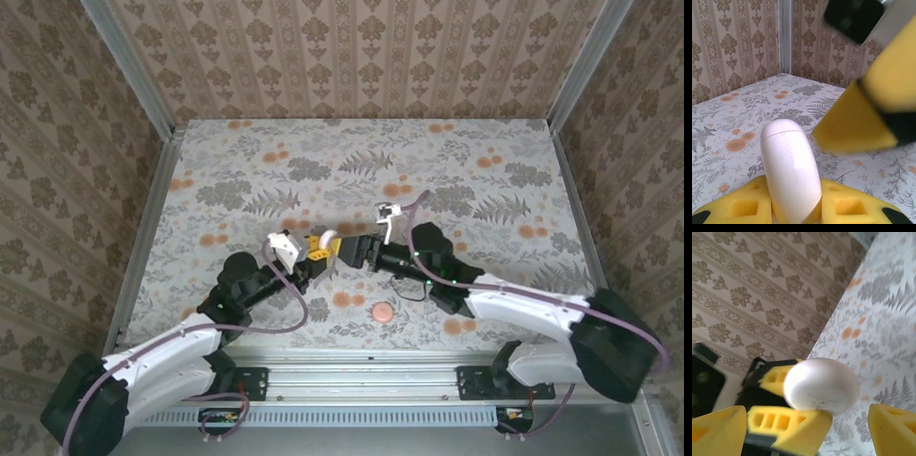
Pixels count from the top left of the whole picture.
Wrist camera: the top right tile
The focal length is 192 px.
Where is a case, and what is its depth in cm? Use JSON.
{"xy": [790, 177], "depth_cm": 6.6}
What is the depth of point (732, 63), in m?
0.699
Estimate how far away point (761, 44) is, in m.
0.784
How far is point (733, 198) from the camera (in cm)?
7.0
